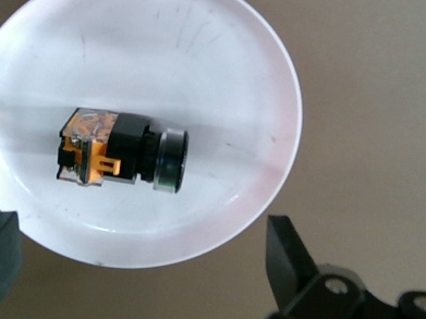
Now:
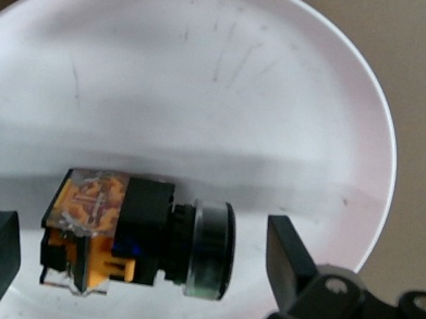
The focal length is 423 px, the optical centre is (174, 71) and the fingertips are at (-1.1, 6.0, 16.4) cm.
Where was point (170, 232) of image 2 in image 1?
[144, 143]
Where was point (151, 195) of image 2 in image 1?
[133, 121]
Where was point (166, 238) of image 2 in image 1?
[141, 148]
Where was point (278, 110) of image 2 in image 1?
[221, 69]
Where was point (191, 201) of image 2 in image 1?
[160, 131]
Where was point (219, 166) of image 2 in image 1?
[181, 109]
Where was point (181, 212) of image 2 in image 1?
[152, 134]
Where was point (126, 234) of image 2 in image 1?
[115, 144]
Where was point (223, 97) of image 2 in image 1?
[183, 59]
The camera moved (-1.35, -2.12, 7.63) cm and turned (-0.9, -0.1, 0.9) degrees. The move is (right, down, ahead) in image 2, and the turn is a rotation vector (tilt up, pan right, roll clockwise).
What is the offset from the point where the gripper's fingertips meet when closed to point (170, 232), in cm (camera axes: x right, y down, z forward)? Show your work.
Match in image 1: (144, 143)
Lens distortion: small
Corrected for the turn = (144, 143) rotated by (0.9, 0.1, -0.9) degrees = (146, 137)
Shift in y = 137 - 232 = -95 px
Pixels from centre = 137 - 71 = 66 px
Depth = (focal length · move down - pixels from centre · move ahead) / shift = (423 · (-2.12) - 66 · 7.63) / (-95) = (-896.76 - 503.58) / (-95) = -1400.34 / (-95) = 14.7 cm
Right of the camera = (x - centre x) · depth / focal length = (170 - 174) · 14.7 / 423 = -0.1 cm
Down from the camera = (y - centre y) · depth / focal length = (232 - 71) · 14.7 / 423 = 5.6 cm
Offset = (right, down, depth) - fingertips = (-0.1, 5.6, 14.7) - (-1.1, 6.0, 16.4) = (1.0, -0.4, -1.7) cm
Between the fingers? yes
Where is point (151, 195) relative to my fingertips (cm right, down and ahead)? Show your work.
Match in image 1: (133, 121)
Lens distortion: small
Corrected for the turn = (133, 121) rotated by (0.9, 0.1, -0.9) degrees = (135, 115)
Shift in y = 115 - 195 = -80 px
Pixels from centre = 115 - 71 = 44 px
Depth = (focal length · move down - pixels from centre · move ahead) / shift = (423 · (-2.12) - 44 · 7.63) / (-80) = (-896.76 - 335.72) / (-80) = -1232.48 / (-80) = 15.4 cm
Right of the camera = (x - centre x) · depth / focal length = (151 - 174) · 15.4 / 423 = -0.8 cm
Down from the camera = (y - centre y) · depth / focal length = (195 - 71) · 15.4 / 423 = 4.5 cm
Offset = (right, down, depth) - fingertips = (-0.8, 4.5, 15.4) - (-1.1, 6.0, 16.4) = (0.3, -1.5, -1.0) cm
Between the fingers? maybe
